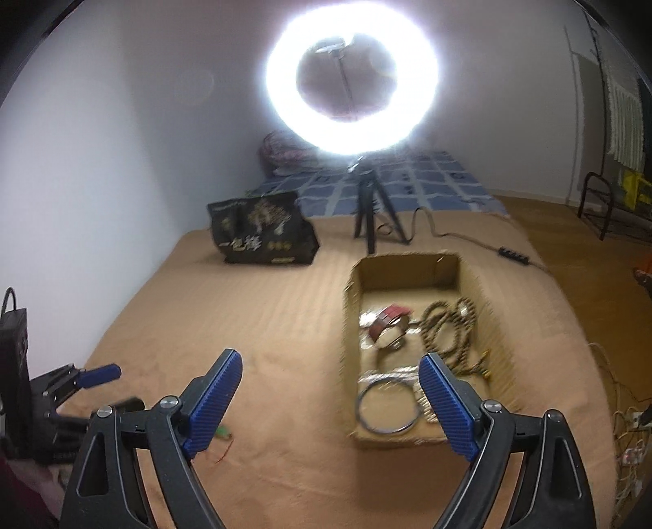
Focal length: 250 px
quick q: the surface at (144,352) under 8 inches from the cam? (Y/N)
N
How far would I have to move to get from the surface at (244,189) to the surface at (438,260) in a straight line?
38.3 inches
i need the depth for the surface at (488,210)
23.1 inches
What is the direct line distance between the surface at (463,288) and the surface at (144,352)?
22.1 inches
